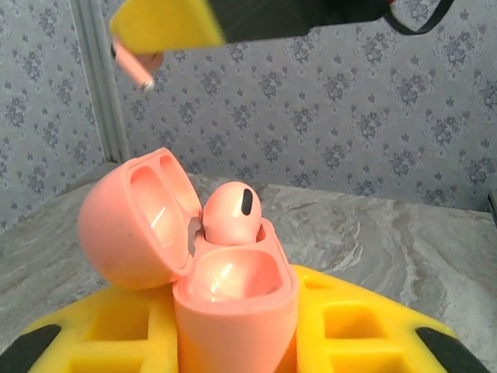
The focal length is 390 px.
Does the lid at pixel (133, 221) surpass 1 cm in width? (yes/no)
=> yes
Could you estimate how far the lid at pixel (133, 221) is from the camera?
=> 5.9 cm
